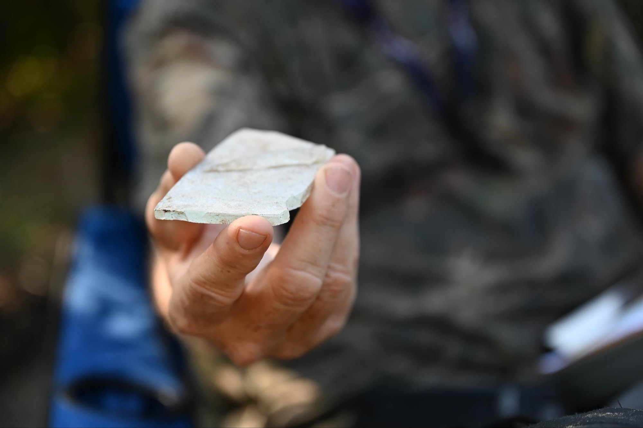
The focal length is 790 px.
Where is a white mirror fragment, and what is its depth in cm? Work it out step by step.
Position in the image: (247, 180)
Edge pixels: (154, 209), (334, 151)
Apparent size = √((334 − 154)² + (209 − 151)²) = 189 px
Real size ≈ 6.8 cm
Distance = focal length × real size / apparent size = 790 × 6.8 / 189 = 28.4 cm
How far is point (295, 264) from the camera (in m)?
0.276
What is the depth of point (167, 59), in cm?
42.3
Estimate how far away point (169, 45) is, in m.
0.423
